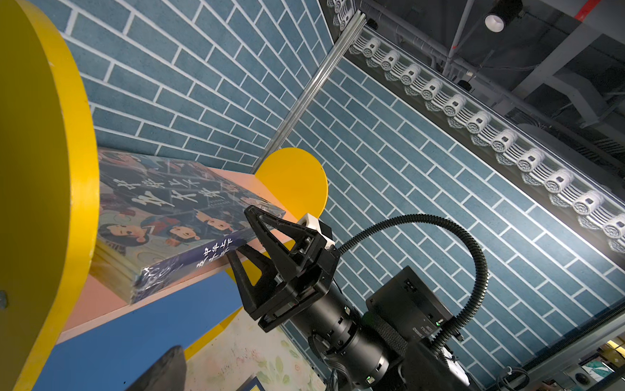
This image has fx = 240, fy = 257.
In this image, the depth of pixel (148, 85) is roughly 46.5 cm.
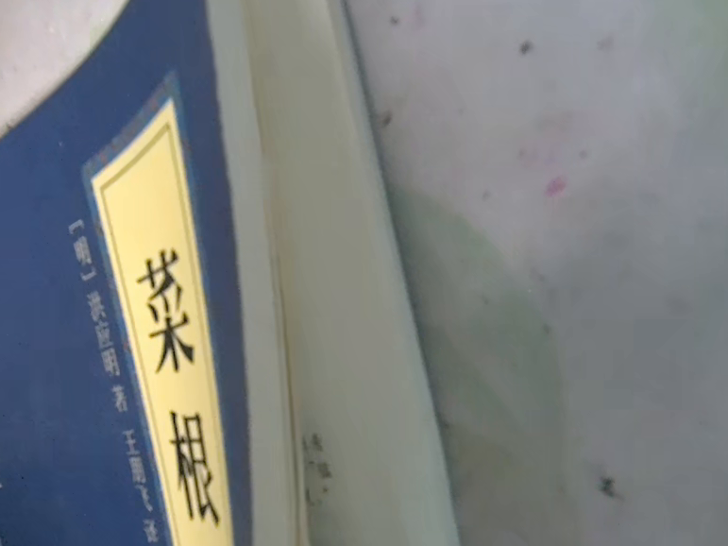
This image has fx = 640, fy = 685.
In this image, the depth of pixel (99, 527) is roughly 11.7 cm.
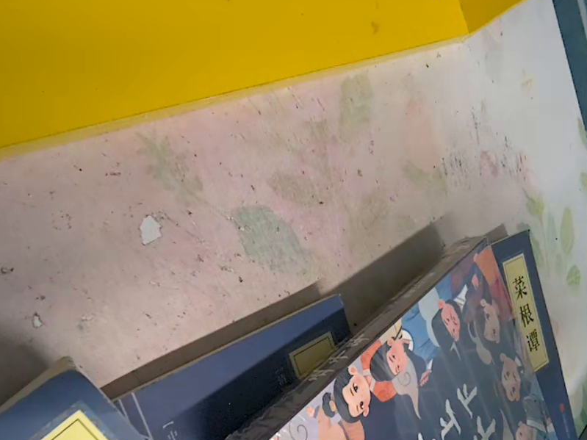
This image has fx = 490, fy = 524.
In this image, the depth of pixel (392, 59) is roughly 37.9 cm.
